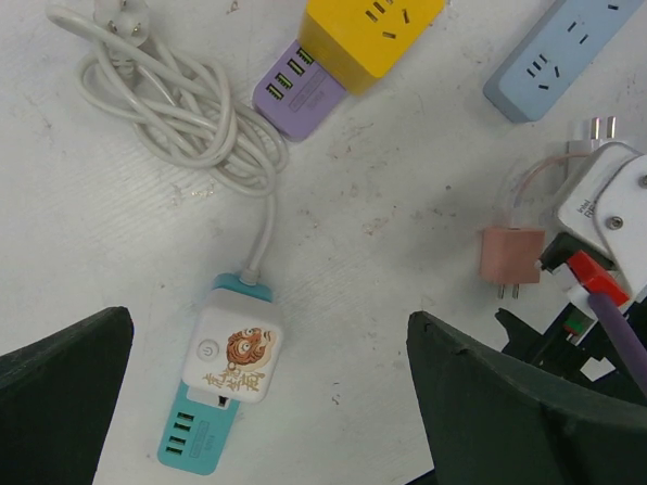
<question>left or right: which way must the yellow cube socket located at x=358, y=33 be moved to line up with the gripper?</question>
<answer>Left.</answer>
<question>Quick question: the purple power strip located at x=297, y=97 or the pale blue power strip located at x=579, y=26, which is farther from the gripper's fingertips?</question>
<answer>The pale blue power strip.</answer>
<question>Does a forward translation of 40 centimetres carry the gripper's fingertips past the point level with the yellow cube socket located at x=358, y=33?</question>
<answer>Yep.</answer>
